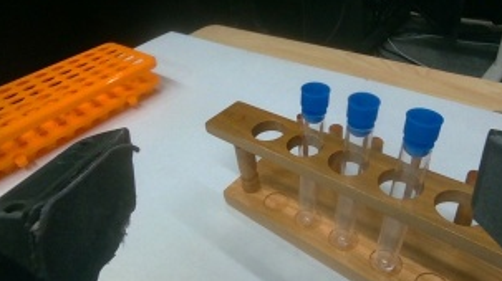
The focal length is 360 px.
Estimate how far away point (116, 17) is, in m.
1.20
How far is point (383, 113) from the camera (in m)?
0.38
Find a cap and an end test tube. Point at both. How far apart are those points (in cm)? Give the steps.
Cap: pixel (363, 103), depth ≈ 18.0 cm
End test tube: pixel (423, 119), depth ≈ 16.3 cm
Gap in the image plane ≈ 2.4 cm
Depth gap = 18.0 - 16.3 = 1.7 cm
Straight-line distance = √(gap in the image plane² + depth gap²) = √(2.4² + 1.7²) = 2.9 cm
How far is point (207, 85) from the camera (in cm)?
48.4
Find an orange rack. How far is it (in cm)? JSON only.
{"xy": [22, 119], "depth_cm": 36.9}
